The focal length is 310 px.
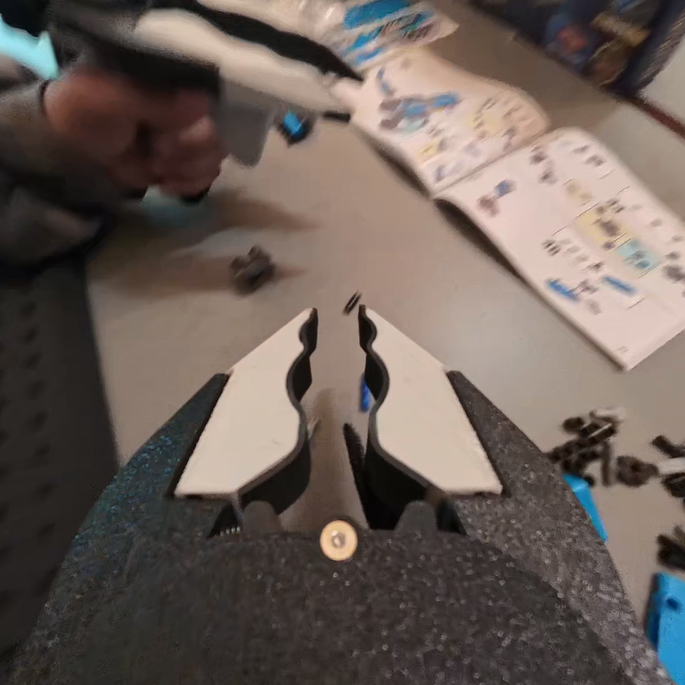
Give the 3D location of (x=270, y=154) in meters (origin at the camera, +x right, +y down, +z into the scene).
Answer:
(-0.069, -0.179, 0.294)

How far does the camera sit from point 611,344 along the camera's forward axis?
0.645ft

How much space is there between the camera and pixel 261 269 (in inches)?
8.74

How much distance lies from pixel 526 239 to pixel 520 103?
0.144 m

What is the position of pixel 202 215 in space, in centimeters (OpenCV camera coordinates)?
(-12.2, -11.0, 26.8)

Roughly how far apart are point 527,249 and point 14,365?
354 mm

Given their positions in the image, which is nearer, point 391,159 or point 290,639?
point 290,639

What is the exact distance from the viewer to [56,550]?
15.7 cm

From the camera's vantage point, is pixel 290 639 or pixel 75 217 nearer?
pixel 290 639

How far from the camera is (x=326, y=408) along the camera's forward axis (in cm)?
19.6

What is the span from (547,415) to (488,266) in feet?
0.362

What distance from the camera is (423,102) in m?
0.296

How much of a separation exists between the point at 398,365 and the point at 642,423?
0.182m

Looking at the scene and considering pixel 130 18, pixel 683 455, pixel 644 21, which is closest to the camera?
pixel 130 18

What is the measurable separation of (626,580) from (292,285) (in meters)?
0.253

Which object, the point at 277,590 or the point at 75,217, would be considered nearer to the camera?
the point at 277,590

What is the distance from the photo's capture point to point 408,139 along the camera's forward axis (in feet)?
0.873

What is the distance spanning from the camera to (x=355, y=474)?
0.589ft

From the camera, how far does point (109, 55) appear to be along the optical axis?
138 mm

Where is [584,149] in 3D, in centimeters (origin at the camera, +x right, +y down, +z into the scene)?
(19.2, -15.3, 24.6)

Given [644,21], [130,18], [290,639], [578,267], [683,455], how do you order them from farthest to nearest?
[644,21]
[578,267]
[683,455]
[130,18]
[290,639]

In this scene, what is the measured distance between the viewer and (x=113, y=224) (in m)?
0.268

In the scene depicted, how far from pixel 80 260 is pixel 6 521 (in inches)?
7.43
